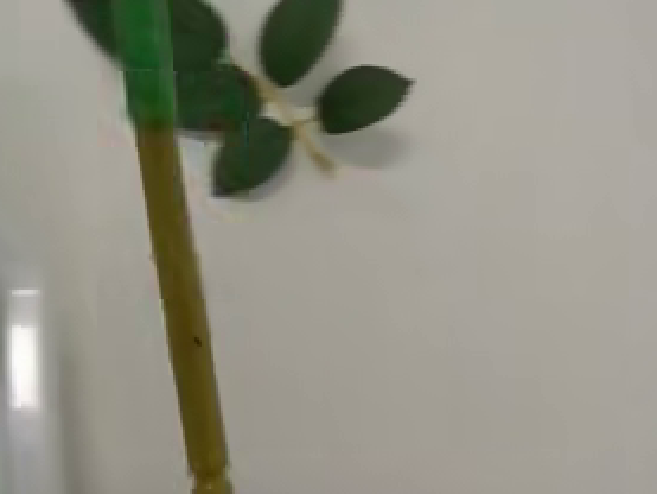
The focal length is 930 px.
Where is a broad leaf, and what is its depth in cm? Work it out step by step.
Pixel: (297, 32)
Endpoints: (282, 0), (325, 43)
Span in the image = sqrt((325 - 282)^2 + (43 - 0)^2) = 61 px
True span ≈ 2.8 cm
Depth = focal length * true span / span in the image = 930 * 2.8 / 61 = 42.7 cm
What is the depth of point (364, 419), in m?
0.371
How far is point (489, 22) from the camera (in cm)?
47.7
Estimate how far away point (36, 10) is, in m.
0.416
